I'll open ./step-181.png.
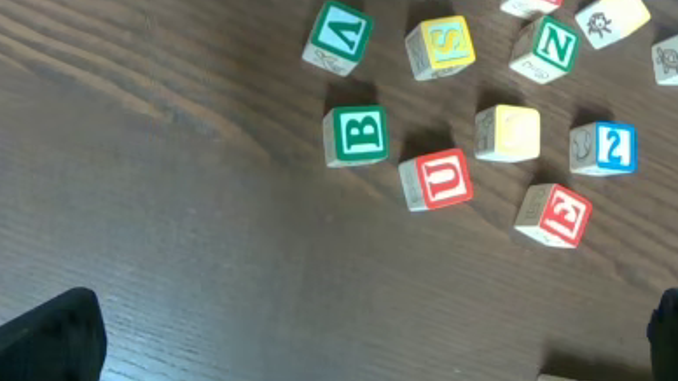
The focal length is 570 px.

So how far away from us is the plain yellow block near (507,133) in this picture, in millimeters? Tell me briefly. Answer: 342 millimetres.
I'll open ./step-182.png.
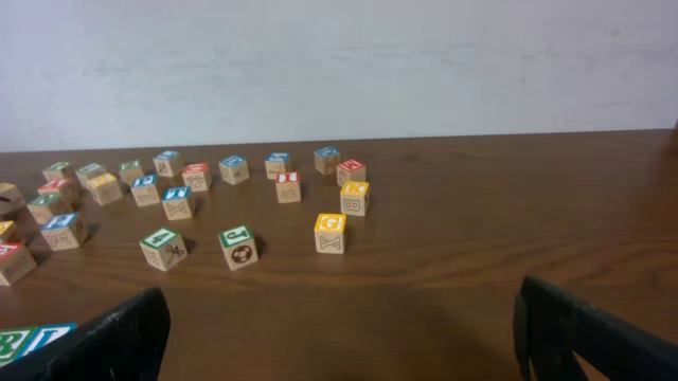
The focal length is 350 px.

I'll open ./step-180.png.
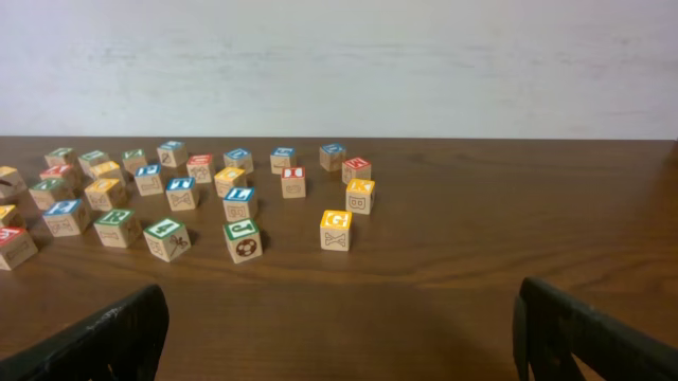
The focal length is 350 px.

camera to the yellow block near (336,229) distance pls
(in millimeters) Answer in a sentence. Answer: I'd estimate 347 millimetres.
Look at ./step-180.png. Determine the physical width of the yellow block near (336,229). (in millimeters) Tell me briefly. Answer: Just about 31 millimetres.
